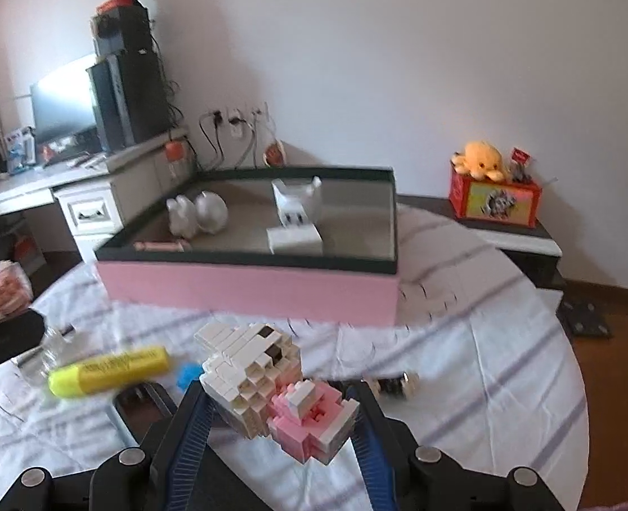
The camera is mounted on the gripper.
how about the black remote at column 222, row 503, is it farther than 8 centimetres from the camera -> Yes.
Is pixel column 85, row 460 more remote from the camera than pixel column 258, row 427? -> Yes.
I'm checking: the yellow highlighter at column 110, row 365 further than 50 centimetres from the camera? -> No.
How far is pixel column 116, row 170 from where the picture was taken? Tell me briefly. -> About 100.2 centimetres from the camera.
What distance separates the flowered clip at column 391, row 382 from the camera? Tell me briefly. -> Looks like 19.6 centimetres.
How far from the camera would you say pixel column 95, row 286 is? Tell me briefly. -> Pixel column 95, row 286 sits about 33.0 centimetres away.
